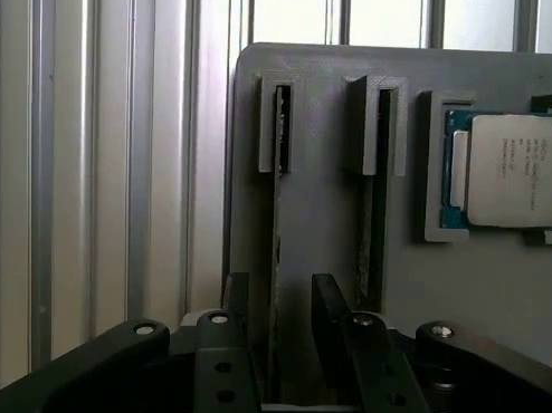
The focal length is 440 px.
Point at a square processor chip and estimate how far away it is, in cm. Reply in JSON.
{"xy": [510, 164], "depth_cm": 16.3}
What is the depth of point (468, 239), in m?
0.178
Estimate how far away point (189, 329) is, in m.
0.109
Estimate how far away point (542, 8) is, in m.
0.184
